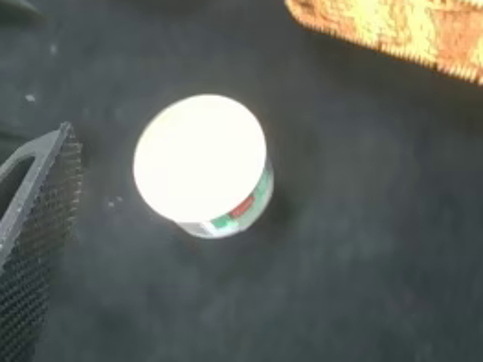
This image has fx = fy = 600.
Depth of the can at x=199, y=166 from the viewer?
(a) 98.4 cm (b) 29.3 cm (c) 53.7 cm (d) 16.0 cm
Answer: b
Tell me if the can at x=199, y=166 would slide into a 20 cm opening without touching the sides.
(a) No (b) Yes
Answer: b
